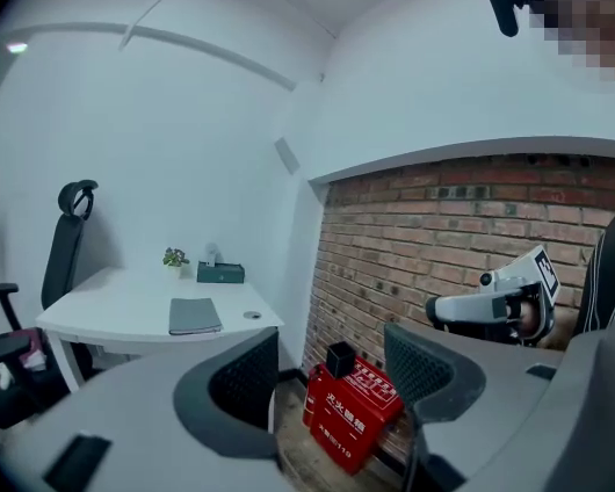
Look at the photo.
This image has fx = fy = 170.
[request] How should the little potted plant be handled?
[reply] Gently, by the pot, keeping it upright.
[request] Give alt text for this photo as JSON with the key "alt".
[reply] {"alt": "Wide-angle view past gripper jaws of a white desk, an office chair, a red metal box and a brick wall"}
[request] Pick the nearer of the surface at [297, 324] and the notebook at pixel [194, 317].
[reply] the notebook at pixel [194, 317]
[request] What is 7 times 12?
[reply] 7 times 12 is 84.
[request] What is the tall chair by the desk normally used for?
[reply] It is normally used for sitting on, such as while working at a desk.
